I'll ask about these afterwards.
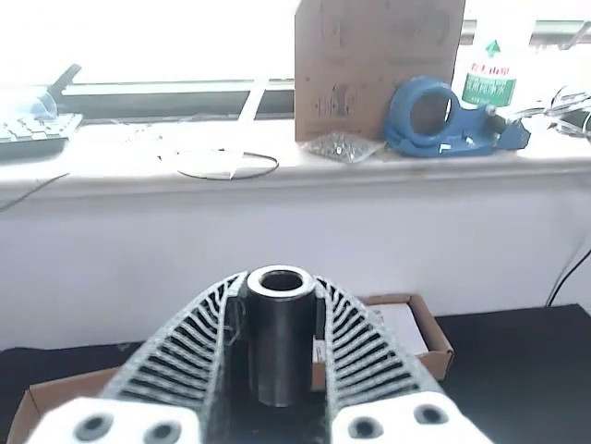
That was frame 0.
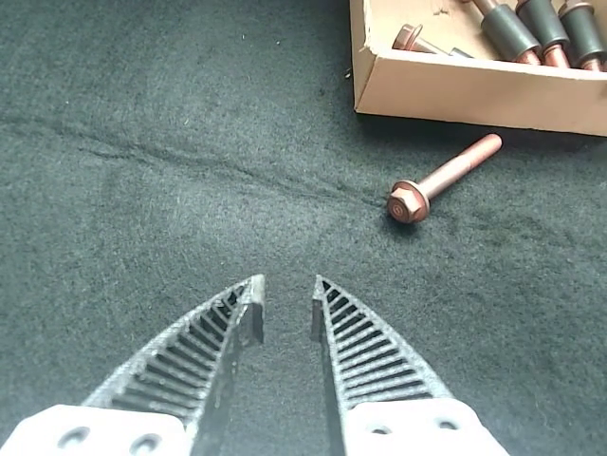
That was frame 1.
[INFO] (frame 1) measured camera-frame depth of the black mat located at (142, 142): 20 cm.
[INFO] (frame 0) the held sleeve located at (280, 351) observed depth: 13 cm.
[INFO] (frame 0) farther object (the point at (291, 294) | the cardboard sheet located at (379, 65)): The cardboard sheet located at (379, 65).
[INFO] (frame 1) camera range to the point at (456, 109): 22 cm.
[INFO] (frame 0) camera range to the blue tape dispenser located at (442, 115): 48 cm.
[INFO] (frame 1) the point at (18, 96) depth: 20 cm.
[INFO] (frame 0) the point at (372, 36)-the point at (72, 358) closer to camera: The point at (372, 36).
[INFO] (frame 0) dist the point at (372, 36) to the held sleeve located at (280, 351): 41 cm.
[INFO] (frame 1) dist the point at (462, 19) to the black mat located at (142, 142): 21 cm.
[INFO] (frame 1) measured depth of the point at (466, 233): 20 cm.
